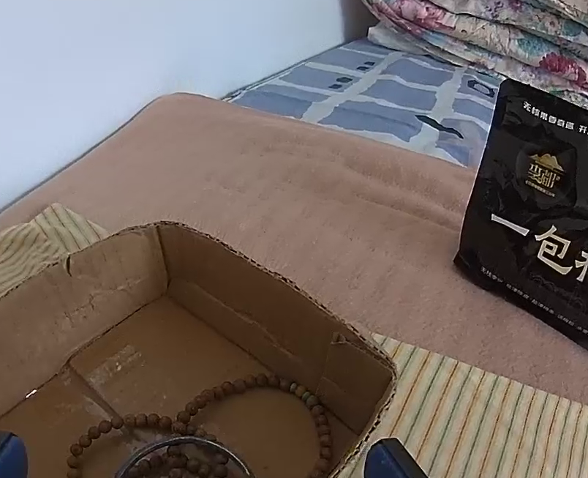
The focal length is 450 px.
quick q: the spot at 333,377 farther from cam than the spot at 246,55?
no
Give the depth of the spot at 393,227 relative to the camera. Roughly is fine.
~377 mm
depth of the spot at 345,256
Roughly is fine.
~340 mm
How much distance separates the camera from the spot at 447,39? Roughly is fine.
~922 mm
depth from camera for the spot at 320,472
Roughly is fine.
~192 mm
Tell me how far into the scene the spot at 490,189 sits, measured from the camera. Roughly is fine.
~300 mm
